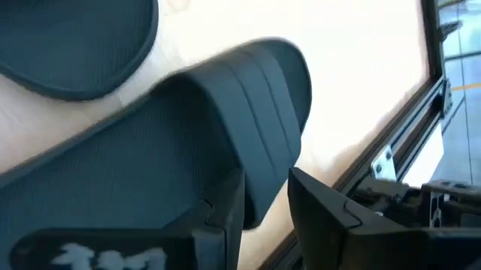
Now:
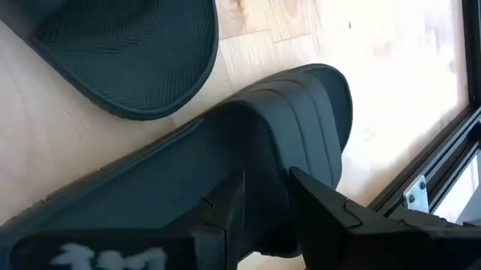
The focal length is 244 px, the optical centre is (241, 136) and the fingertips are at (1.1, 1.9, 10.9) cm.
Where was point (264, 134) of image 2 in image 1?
[212, 110]
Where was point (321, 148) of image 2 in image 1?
[276, 126]
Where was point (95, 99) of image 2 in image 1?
[17, 79]
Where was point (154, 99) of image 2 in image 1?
[88, 75]
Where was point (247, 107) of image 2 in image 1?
[190, 80]
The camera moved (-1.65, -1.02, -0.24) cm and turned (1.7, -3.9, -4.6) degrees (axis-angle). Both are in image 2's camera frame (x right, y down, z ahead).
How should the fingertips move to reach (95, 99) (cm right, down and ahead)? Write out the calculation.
Same point in image 1: (17, 79)
Lens distortion: small
Without the rotation = (17, 79) rotated by (-1.7, 3.9, 4.6) degrees = (52, 74)
Parallax in x = 52 - 95 = -43 px
Pixels from centre = 52 - 241 = -189 px
Depth = (focal length * move right - pixels from centre * move ahead) / parallax = (244 * (-1.65) - (-189) * (-0.24)) / (-43) = (-402.6 - 45.36) / (-43) = -447.96 / (-43) = 10.4 cm
Right of the camera = (x - centre x) * depth / focal length = (95 - 241) * 10.4 / 244 = -6.2 cm
Down from the camera = (y - centre y) * depth / focal length = (99 - 136) * 10.4 / 244 = -1.6 cm
From the fingertips = (right, down, depth) - fingertips = (-6.2, -1.6, 10.4) - (1.1, 1.9, 10.9) = (-7.3, -3.5, -0.5) cm
Between the fingers? no
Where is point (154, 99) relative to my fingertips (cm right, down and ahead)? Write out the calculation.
Same point in image 1: (88, 75)
Lens distortion: small
Without the rotation = (88, 75) rotated by (-1.7, 3.9, 4.6) degrees = (116, 74)
Parallax in x = 116 - 154 = -38 px
Pixels from centre = 116 - 241 = -125 px
Depth = (focal length * move right - pixels from centre * move ahead) / parallax = (244 * (-1.65) - (-125) * (-0.24)) / (-38) = (-402.6 - 30) / (-38) = -432.6 / (-38) = 11.4 cm
Right of the camera = (x - centre x) * depth / focal length = (154 - 241) * 11.4 / 244 = -4.1 cm
Down from the camera = (y - centre y) * depth / focal length = (99 - 136) * 11.4 / 244 = -1.7 cm
From the fingertips = (right, down, depth) - fingertips = (-4.1, -1.7, 11.4) - (1.1, 1.9, 10.9) = (-5.2, -3.6, 0.5) cm
Between the fingers? no
